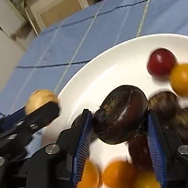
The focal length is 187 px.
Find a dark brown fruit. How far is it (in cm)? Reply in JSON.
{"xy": [121, 118], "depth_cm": 11.3}
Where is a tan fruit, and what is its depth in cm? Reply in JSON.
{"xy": [40, 99], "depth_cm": 18.9}
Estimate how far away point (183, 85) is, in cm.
18.6
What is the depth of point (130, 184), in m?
0.142
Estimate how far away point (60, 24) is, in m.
0.605
